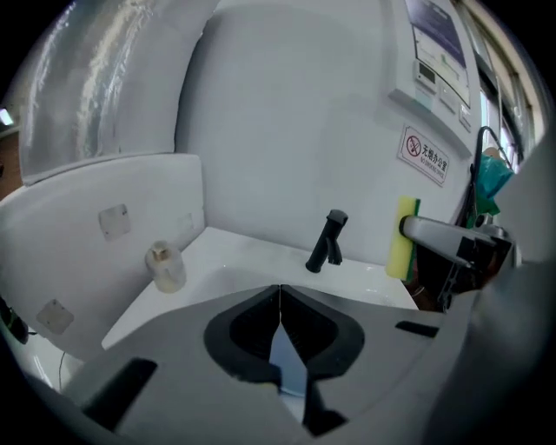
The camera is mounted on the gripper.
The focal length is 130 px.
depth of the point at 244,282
About 31.7 cm
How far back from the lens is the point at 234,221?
About 42.4 cm
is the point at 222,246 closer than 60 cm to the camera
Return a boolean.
True
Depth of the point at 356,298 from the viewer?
About 31.2 cm
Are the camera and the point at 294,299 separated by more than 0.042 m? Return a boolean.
True
